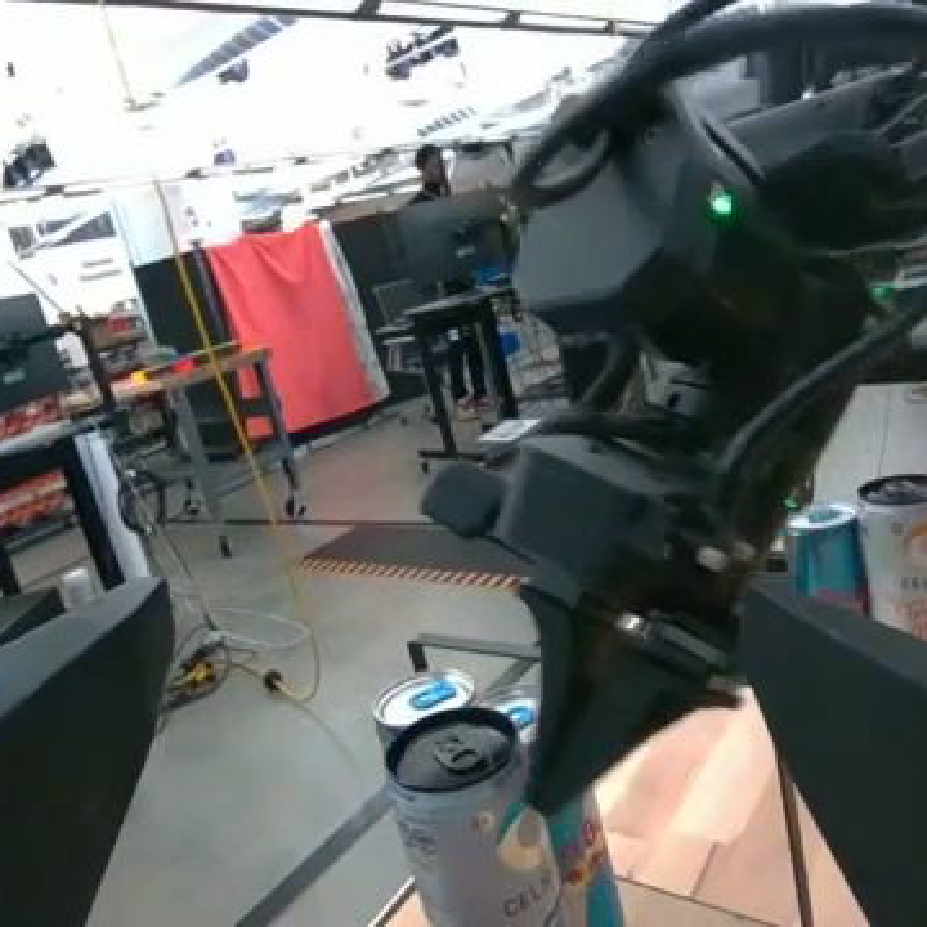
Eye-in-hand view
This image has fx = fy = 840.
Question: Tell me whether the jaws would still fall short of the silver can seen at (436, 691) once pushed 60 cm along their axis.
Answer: no

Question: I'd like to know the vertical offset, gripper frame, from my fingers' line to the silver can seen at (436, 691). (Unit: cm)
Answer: down by 18.9 cm

